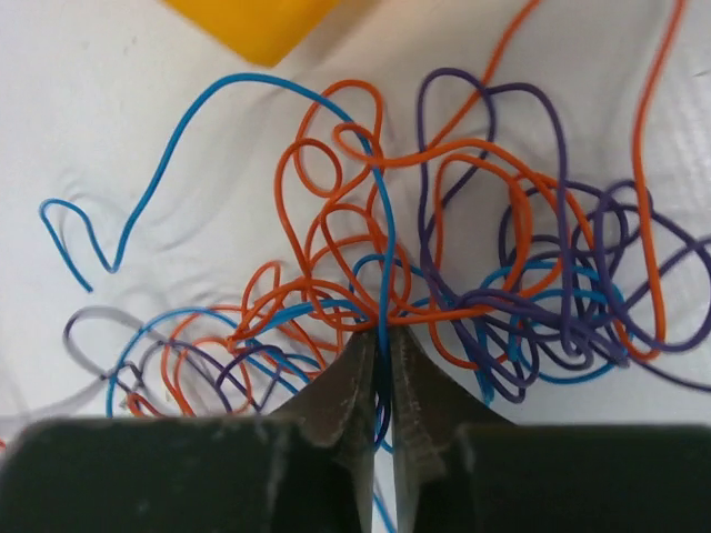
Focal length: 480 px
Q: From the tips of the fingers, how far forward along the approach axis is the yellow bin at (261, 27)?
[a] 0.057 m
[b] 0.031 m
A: [b]
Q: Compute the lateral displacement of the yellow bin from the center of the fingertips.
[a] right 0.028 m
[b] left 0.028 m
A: [b]
